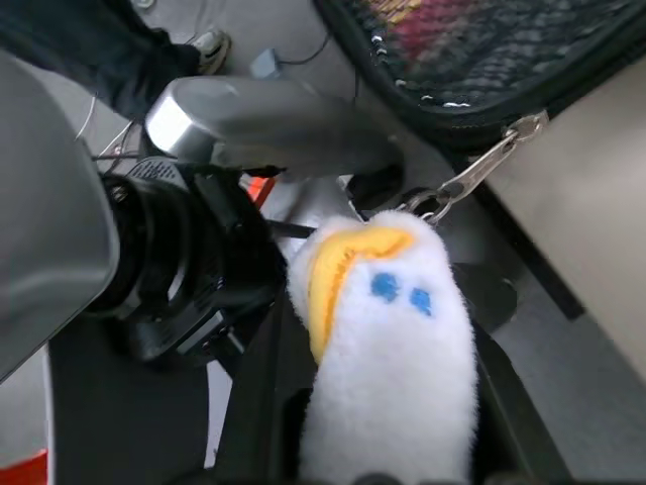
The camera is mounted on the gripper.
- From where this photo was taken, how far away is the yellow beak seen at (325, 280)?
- around 68 mm
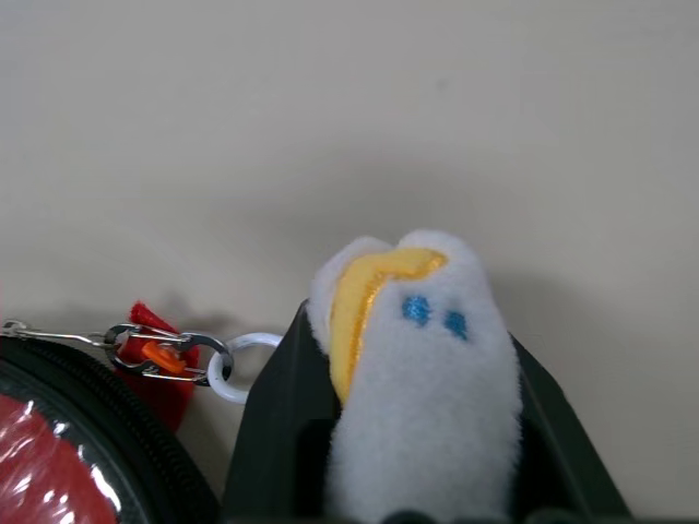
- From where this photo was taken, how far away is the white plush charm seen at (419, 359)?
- around 60 mm
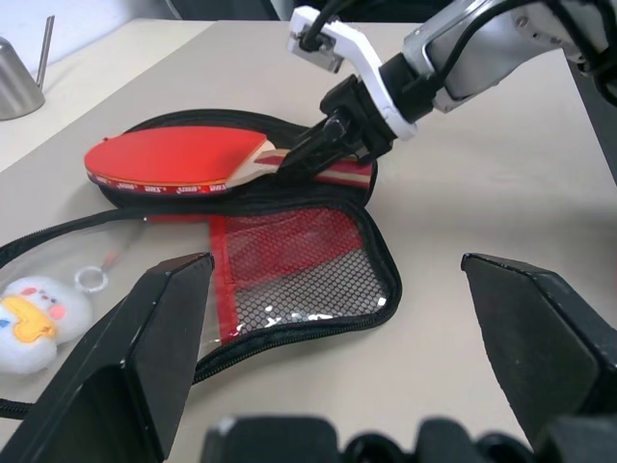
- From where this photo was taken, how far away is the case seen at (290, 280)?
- around 252 mm
